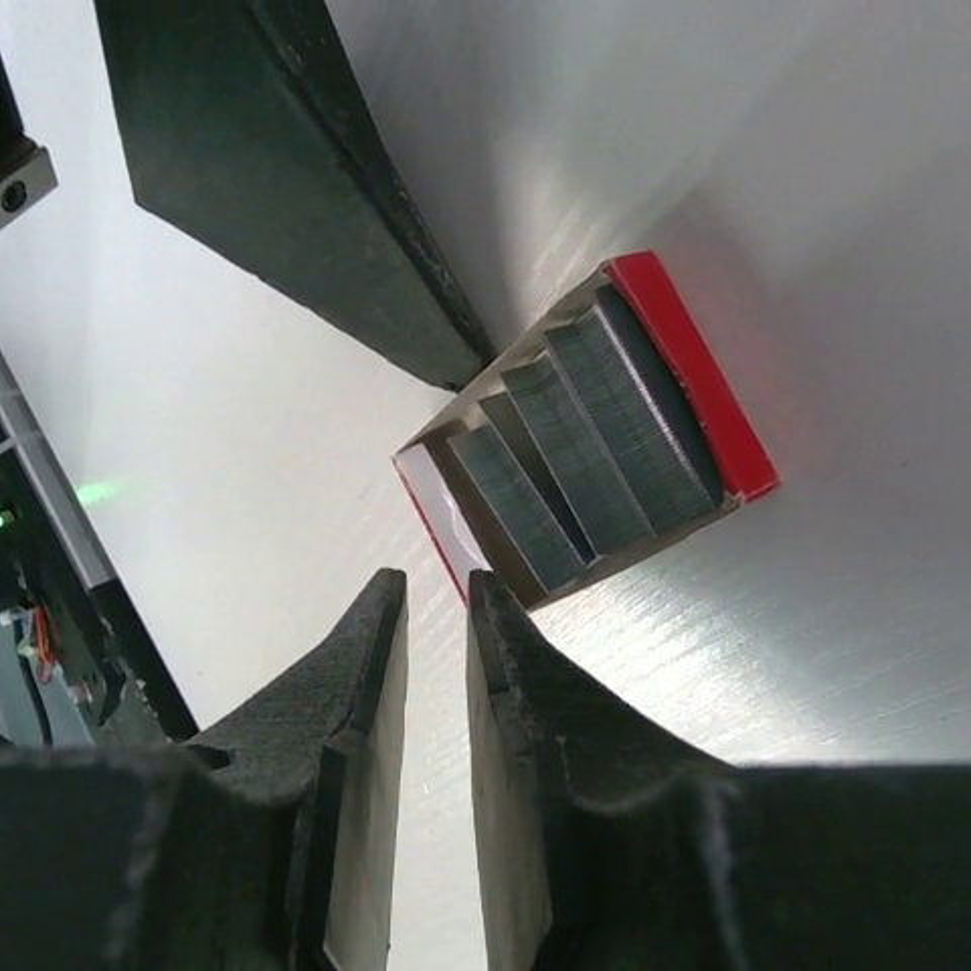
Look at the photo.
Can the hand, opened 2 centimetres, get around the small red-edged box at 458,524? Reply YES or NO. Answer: NO
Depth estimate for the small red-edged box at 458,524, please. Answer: It's 16.2 centimetres away.
